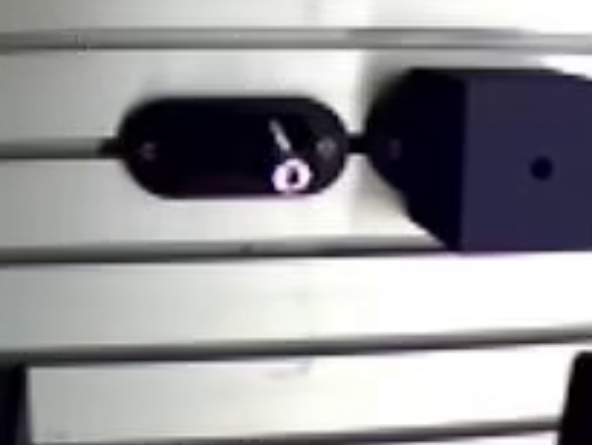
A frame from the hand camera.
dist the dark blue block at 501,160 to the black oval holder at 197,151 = 5.3 inches.
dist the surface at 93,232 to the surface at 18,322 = 2.2 inches.
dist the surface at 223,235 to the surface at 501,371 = 6.5 inches.
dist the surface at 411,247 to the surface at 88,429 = 7.2 inches.
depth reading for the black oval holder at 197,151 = 19.4 inches.
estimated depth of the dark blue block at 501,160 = 18.5 inches.
